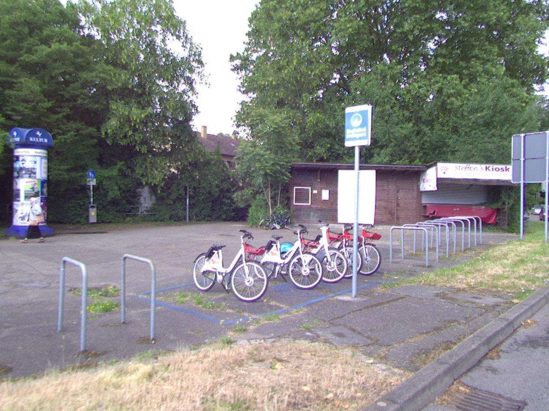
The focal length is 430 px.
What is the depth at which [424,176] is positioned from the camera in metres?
20.1

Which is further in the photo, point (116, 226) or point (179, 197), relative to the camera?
point (179, 197)

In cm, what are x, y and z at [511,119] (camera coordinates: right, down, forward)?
(1213, -428, 2329)

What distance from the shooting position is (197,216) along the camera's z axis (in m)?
27.8

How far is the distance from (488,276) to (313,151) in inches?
591

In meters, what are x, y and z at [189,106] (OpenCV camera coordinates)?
(-4.85, -5.46, 24.11)

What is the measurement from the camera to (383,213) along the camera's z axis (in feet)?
65.9

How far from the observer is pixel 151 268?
975cm

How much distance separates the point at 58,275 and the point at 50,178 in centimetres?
1145

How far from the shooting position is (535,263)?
961 centimetres

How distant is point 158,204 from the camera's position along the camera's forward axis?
1001 inches

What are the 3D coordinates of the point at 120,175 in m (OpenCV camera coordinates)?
(-8.87, -1.69, 24.05)

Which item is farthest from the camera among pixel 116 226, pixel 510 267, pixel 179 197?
pixel 179 197

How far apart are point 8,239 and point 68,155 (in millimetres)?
5561

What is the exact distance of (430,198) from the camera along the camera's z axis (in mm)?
20346

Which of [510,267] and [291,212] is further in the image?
[291,212]

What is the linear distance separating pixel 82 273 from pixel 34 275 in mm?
955

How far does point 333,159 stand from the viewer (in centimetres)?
2133

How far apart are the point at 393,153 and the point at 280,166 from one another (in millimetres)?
6913

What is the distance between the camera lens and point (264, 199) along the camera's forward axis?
67.7ft

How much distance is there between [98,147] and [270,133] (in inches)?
533

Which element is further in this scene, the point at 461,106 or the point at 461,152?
the point at 461,106

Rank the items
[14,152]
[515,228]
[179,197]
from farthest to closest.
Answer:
[179,197]
[515,228]
[14,152]
